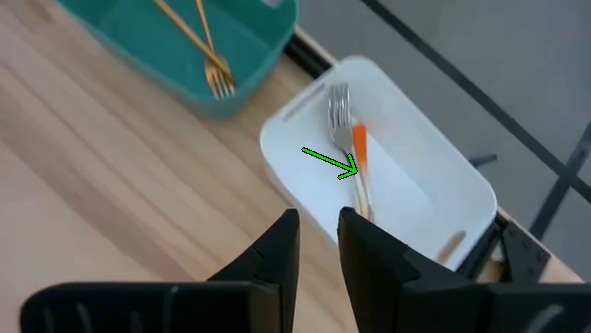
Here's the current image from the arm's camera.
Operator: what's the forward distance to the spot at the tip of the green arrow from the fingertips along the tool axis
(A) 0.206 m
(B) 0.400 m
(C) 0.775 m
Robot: A
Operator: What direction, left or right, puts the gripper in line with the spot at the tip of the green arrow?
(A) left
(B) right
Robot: B
